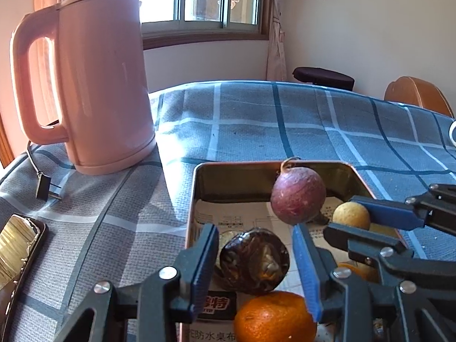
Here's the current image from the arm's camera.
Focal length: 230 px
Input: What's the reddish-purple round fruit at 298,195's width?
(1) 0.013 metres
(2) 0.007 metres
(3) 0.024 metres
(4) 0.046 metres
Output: (4) 0.046 metres
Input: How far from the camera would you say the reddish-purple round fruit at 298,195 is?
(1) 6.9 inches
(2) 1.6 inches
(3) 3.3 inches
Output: (1) 6.9 inches
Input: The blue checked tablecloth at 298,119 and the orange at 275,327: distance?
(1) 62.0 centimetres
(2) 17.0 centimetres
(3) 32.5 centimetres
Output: (3) 32.5 centimetres
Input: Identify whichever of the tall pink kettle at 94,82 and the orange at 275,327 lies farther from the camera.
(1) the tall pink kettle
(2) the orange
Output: (1) the tall pink kettle
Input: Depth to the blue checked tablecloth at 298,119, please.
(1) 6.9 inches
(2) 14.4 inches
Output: (2) 14.4 inches
